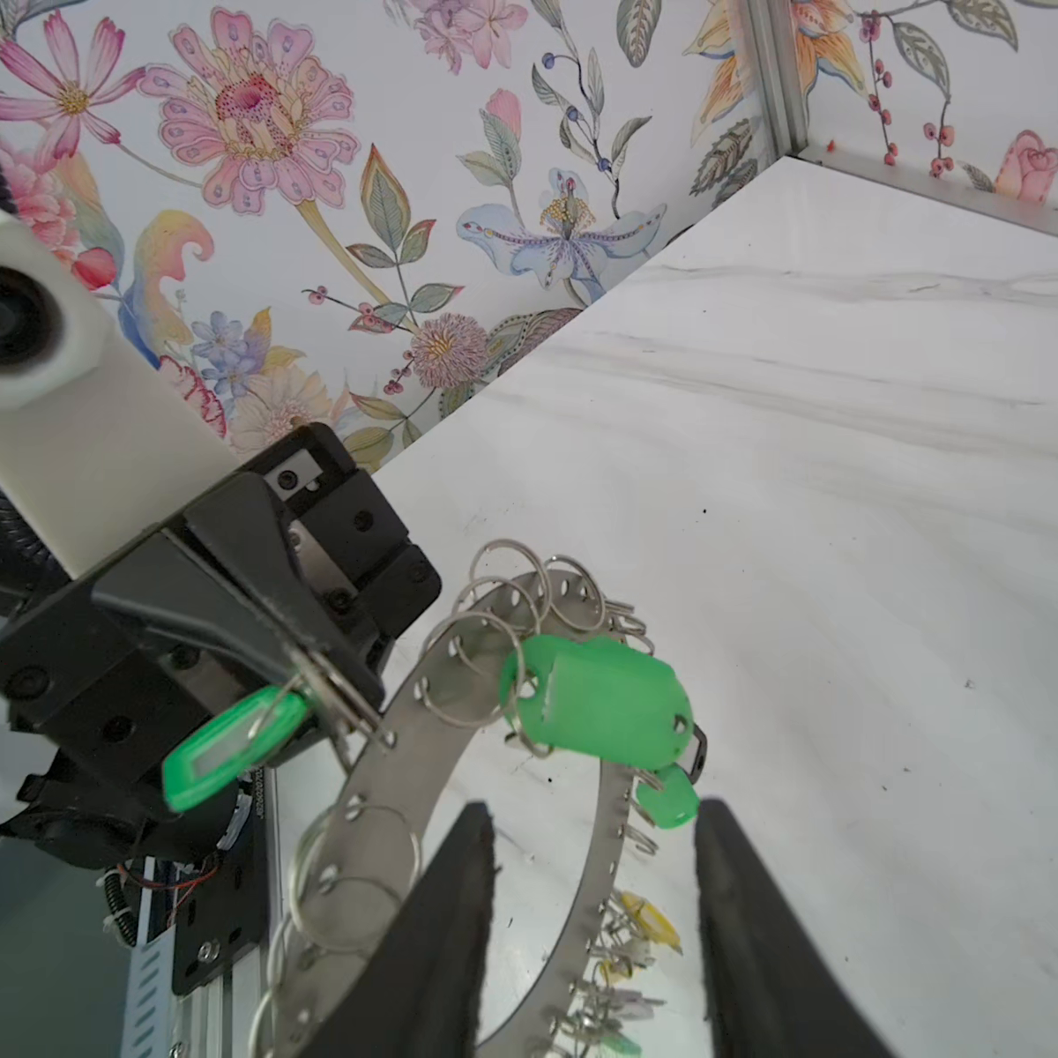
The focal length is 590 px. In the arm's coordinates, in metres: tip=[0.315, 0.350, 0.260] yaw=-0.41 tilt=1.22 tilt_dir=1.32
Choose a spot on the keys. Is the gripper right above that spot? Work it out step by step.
Keys: at (594, 702)
Spot straight below the gripper: (801, 978)
Error right in the picture ≈ -0.003 m
Error up in the picture ≈ 0.027 m
Picture right, in the arm's axes = (cos(yaw), sin(yaw)) = (cos(-0.41), sin(-0.41)) = (0.917, -0.399)
Picture up, in the arm's axes = (-sin(yaw), cos(yaw)) = (0.399, 0.917)
Move = error right × picture right + error up × picture up = -0.003 × (0.917, -0.399) + 0.027 × (0.399, 0.917) = (0.008, 0.026) m
Goal = tip + move = (0.315, 0.350) + (0.008, 0.026) = (0.323, 0.376) m
Distance to move = √(0.008² + 0.026²) = 0.027 m
Lined up (within 0.02 m)? 0.027 ≥ 0.02, so no
